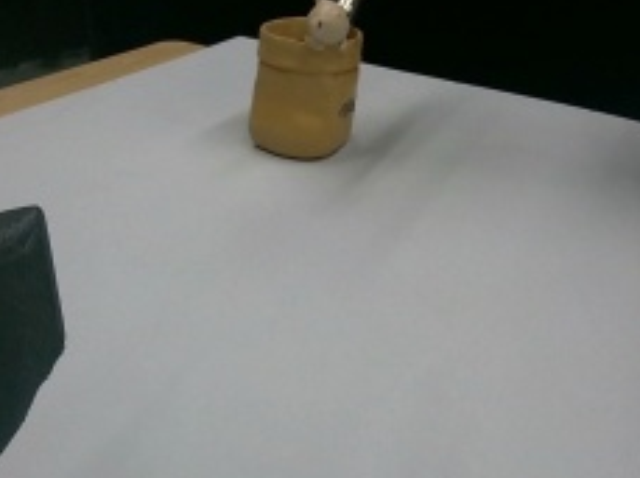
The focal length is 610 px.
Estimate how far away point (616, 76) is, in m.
0.708
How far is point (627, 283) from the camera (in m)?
0.325
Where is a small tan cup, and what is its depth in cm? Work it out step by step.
Pixel: (306, 82)
Endpoints: (295, 158), (310, 47)
Size in pixels = sqrt((310 - 295)^2 + (158 - 47)^2) = 112 px
Actual size ≈ 7.3 cm
Depth = focal length * actual size / size in pixels = 610 * 7.3 / 112 = 39.8 cm
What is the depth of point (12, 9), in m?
2.343
